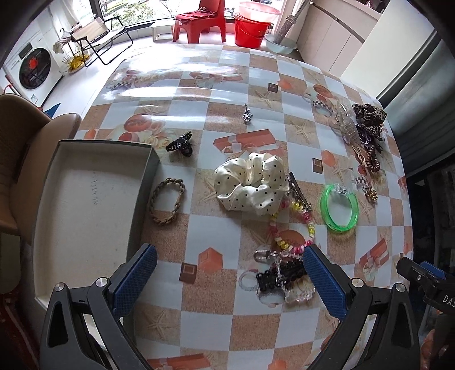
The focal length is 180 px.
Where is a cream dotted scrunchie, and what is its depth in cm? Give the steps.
Location: (255, 184)
Edge pixels: (216, 196), (285, 177)
Apparent span = √((285 − 216)² + (196 − 177)²) = 72 px
Physical span ≈ 8.8 cm
Distance = focal length × physical span ÷ apparent span = 180 × 8.8 ÷ 72 = 22.0 cm
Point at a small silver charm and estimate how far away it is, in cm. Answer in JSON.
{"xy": [247, 116], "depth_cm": 26.6}
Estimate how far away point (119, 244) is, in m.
0.194
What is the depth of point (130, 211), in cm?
20.8
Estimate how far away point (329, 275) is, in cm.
7.5
